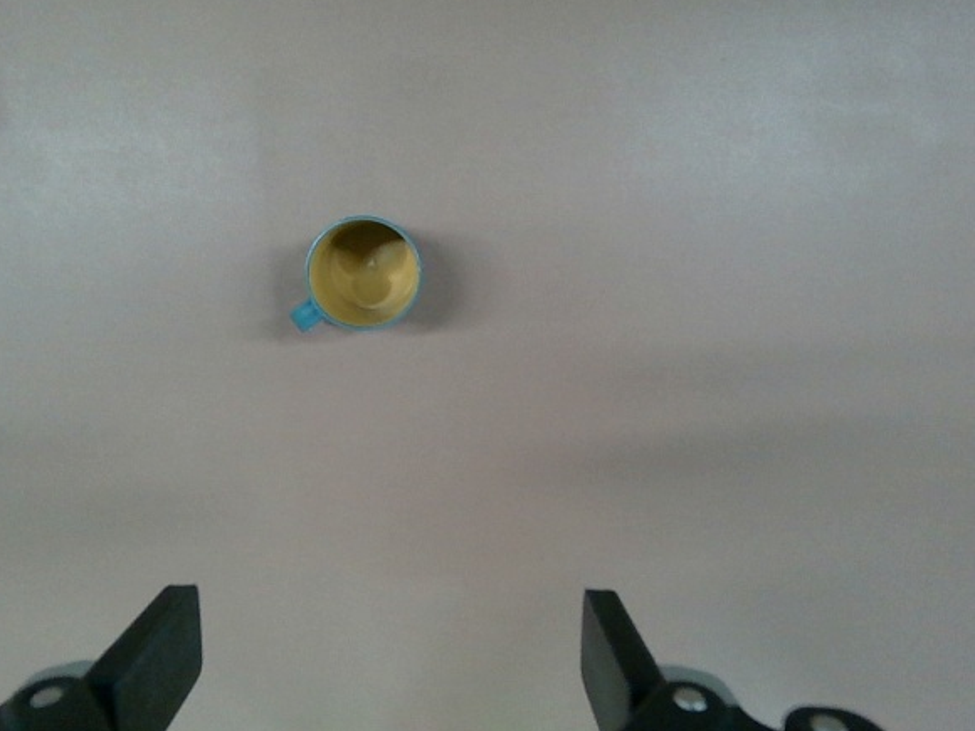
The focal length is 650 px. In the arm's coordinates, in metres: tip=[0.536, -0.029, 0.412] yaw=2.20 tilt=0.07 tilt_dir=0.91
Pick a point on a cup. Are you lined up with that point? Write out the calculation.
Cup: at (360, 276)
Spot straight below the gripper: (415, 351)
Gap right in the image ≈ -0.045 m
Gap up in the image ≈ 0.066 m
Image right, in the arm's axes = (cos(yaw), sin(yaw)) = (cos(2.20), sin(2.20)) = (-0.589, 0.808)
Image up, in the arm's axes = (-sin(yaw), cos(yaw)) = (-0.808, -0.589)
Move = gap right × image right + gap up × image up = -0.045 × (-0.589, 0.808) + 0.066 × (-0.808, -0.589) = (-0.027, -0.075) m
New position = tip + move = (0.536, -0.029) + (-0.027, -0.075) = (0.509, -0.104) m
Distance to move = √((-0.027)² + (-0.075)²) = 0.080 m
Lined up (within 0.02 m)? 0.080 ≥ 0.02, so no
